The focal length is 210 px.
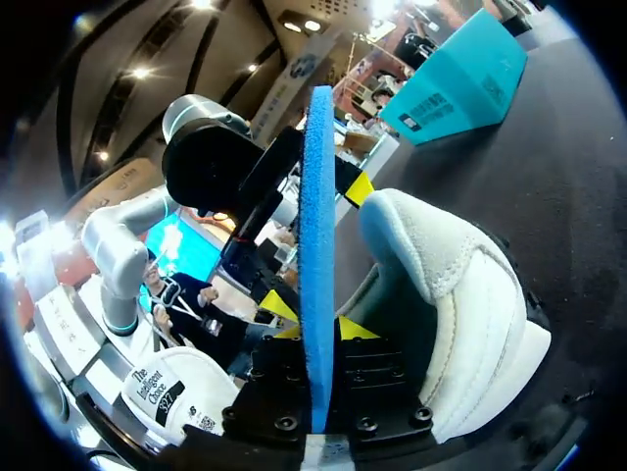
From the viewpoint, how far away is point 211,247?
1309mm

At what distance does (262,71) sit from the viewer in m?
4.48

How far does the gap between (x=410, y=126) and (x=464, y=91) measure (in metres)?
0.24

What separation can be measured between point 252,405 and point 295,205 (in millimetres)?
2084

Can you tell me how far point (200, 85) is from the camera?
3.49 meters

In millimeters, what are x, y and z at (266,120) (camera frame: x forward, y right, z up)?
(5516, -1913, 3825)

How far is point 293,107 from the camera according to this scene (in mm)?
5392

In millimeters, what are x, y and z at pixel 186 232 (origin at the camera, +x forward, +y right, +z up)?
(1274, -1046, 69)

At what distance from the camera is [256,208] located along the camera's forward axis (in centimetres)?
16.9

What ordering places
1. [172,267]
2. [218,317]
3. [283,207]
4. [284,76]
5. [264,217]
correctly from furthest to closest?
[284,76]
[283,207]
[172,267]
[218,317]
[264,217]

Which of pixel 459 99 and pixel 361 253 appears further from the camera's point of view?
pixel 361 253

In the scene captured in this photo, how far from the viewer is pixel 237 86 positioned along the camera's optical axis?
4429 millimetres

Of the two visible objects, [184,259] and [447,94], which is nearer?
[447,94]

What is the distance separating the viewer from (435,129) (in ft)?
1.17

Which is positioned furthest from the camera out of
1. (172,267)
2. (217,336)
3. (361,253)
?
(172,267)

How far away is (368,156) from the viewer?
1247 mm

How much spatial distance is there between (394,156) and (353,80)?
694.9 cm

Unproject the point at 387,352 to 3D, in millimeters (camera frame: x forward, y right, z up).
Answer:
(74, 25, -46)

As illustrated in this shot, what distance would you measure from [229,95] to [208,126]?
264.55 inches

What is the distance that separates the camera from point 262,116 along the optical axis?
537.1 centimetres

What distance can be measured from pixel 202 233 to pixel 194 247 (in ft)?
0.41

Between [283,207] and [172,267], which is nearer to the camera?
[172,267]

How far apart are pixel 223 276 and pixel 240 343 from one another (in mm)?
608
